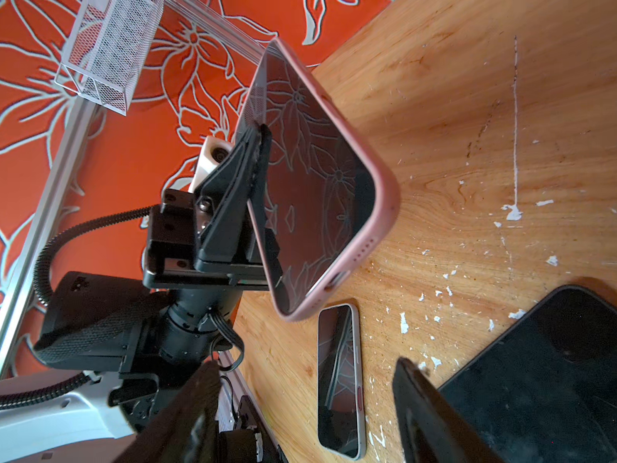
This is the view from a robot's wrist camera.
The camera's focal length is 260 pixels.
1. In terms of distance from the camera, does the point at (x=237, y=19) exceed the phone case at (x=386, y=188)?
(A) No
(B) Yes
(B) Yes
